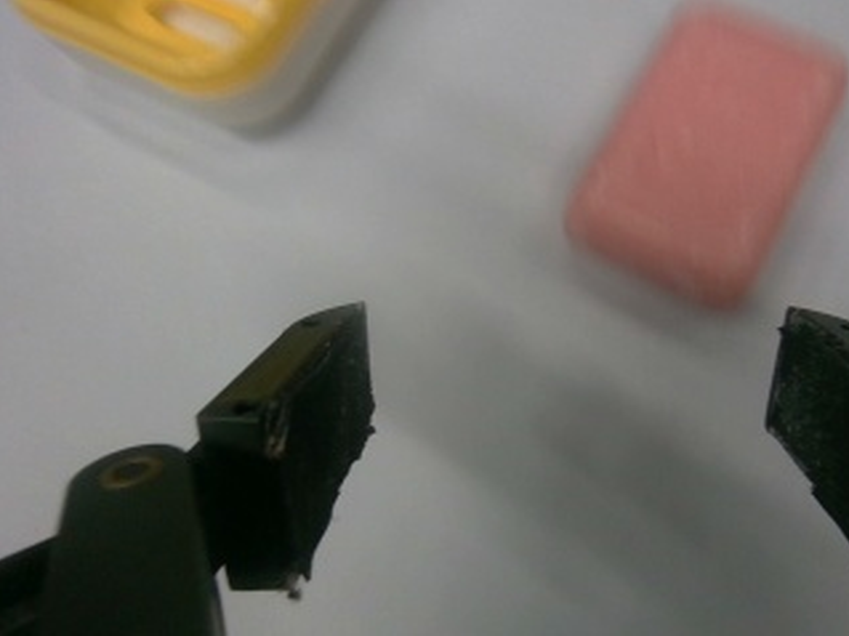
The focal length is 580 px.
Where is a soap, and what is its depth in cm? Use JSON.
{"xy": [709, 168], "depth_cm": 14.7}
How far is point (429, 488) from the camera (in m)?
0.163
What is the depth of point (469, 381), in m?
0.169
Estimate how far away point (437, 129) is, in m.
0.188
